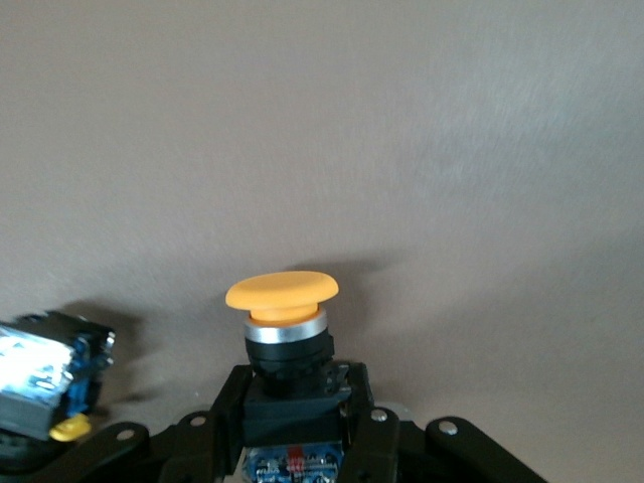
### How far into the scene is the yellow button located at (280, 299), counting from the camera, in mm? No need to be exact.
129

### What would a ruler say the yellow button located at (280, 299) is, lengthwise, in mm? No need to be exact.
38

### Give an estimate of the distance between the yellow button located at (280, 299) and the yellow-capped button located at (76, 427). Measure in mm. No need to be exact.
99

